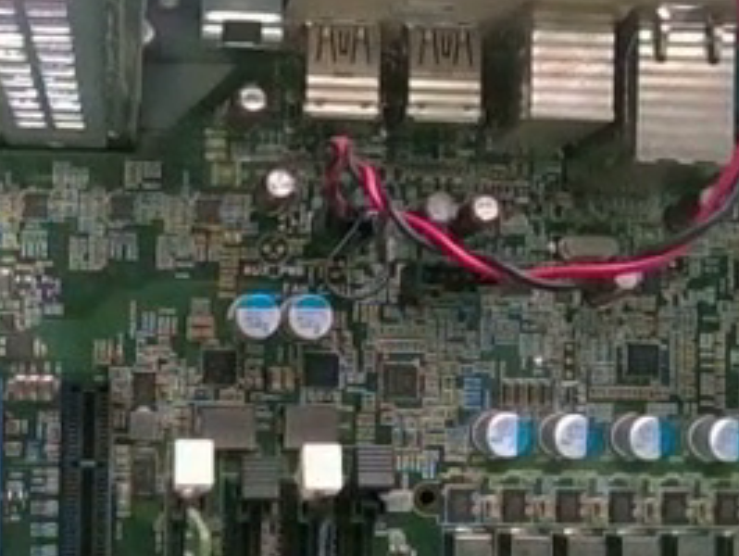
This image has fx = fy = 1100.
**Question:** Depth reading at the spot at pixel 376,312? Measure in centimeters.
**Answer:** 20.9 centimetres.

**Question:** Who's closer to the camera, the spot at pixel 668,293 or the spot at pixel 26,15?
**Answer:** The spot at pixel 26,15.

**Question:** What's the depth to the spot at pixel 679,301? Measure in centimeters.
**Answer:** 22.3 centimetres.

